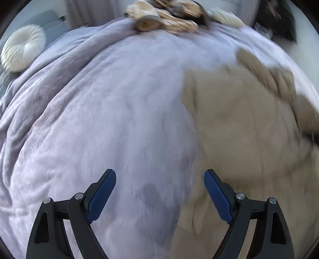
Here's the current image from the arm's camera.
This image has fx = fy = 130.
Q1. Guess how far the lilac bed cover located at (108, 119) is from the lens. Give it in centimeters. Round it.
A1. 22 cm

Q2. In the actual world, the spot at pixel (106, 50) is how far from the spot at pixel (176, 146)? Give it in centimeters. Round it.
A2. 40 cm

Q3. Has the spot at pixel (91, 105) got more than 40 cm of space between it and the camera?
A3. nope

